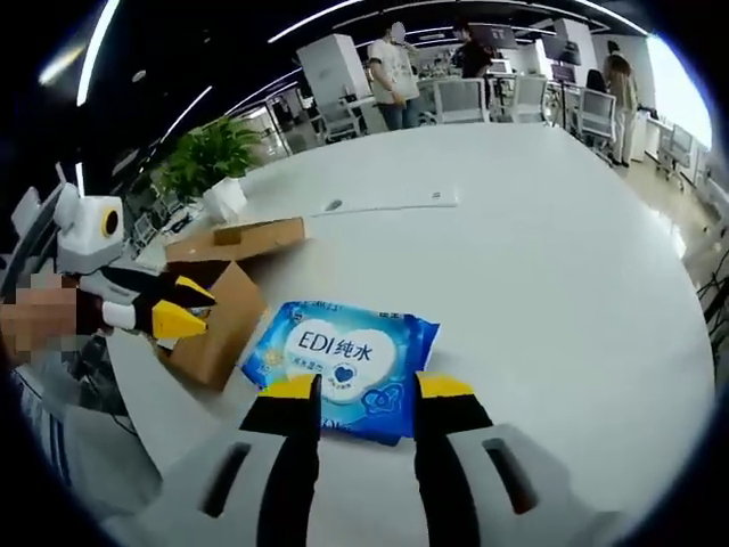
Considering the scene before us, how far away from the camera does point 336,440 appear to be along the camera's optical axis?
17.8 centimetres

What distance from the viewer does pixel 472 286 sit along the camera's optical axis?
0.254 m

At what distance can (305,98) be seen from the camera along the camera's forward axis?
4619 mm

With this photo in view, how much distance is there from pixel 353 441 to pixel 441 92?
6.910 ft

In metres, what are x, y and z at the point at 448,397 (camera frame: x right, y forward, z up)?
(0.031, 0.077, -0.049)

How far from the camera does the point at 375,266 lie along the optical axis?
0.326 metres

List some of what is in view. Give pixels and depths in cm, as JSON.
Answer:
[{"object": "potted plant", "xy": [204, 160], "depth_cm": 54.7}, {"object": "big white table", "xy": [568, 228], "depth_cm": 25.8}]

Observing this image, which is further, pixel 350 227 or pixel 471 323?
pixel 350 227

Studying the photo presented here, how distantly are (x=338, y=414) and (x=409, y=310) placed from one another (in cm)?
13.7

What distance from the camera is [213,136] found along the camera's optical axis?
1.790ft

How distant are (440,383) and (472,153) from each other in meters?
0.590

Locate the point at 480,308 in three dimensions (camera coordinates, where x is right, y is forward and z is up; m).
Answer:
(0.121, 0.232, -0.042)

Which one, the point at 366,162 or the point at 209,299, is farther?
the point at 366,162

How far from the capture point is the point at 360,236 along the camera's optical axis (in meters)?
0.386

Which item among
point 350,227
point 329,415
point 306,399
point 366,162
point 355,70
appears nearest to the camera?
point 306,399

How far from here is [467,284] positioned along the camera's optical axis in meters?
0.258

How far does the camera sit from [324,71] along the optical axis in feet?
12.724

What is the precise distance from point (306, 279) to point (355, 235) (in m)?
0.109
